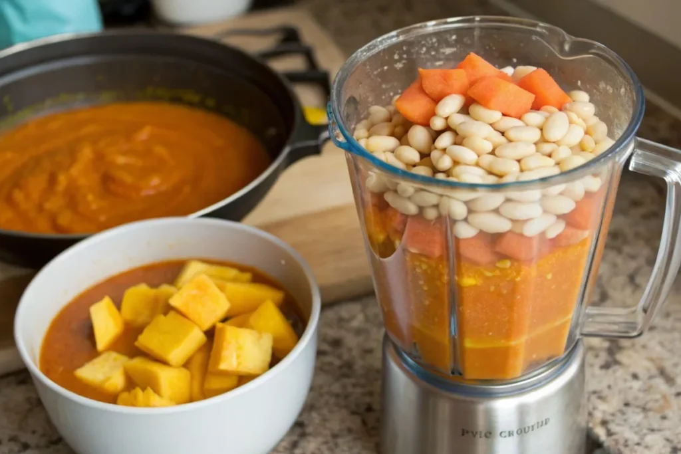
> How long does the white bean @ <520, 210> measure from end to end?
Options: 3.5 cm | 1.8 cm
1.8 cm
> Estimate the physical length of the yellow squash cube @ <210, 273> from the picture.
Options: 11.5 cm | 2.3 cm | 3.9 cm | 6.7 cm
3.9 cm
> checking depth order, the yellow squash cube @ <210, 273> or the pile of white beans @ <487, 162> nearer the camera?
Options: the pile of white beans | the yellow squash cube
the pile of white beans
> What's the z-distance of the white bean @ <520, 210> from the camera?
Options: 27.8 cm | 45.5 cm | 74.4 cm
45.5 cm
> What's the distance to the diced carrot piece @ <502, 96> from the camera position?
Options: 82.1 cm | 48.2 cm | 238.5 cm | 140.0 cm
48.2 cm
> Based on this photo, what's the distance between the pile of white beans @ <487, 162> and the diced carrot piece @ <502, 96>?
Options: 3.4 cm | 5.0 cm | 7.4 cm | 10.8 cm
3.4 cm
